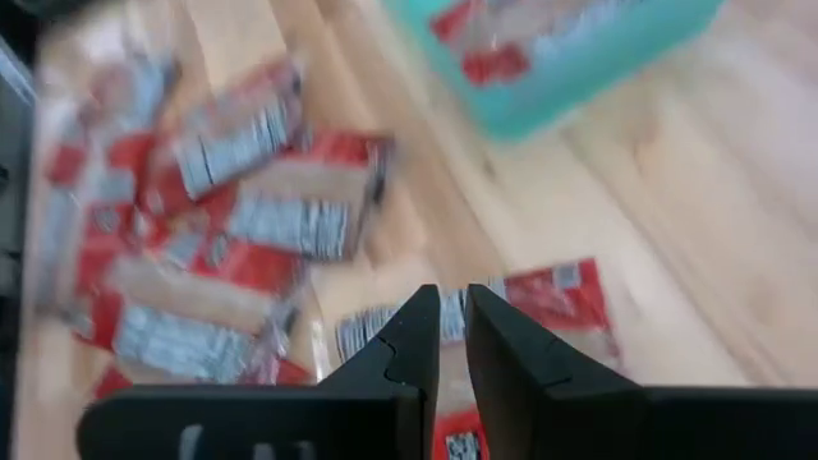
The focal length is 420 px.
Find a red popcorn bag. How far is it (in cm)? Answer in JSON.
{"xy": [237, 132], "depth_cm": 37.1}
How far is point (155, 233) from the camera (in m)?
0.328
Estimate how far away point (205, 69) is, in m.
0.431
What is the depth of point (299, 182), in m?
0.315
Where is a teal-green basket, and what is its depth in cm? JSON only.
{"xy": [513, 107], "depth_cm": 24.7}
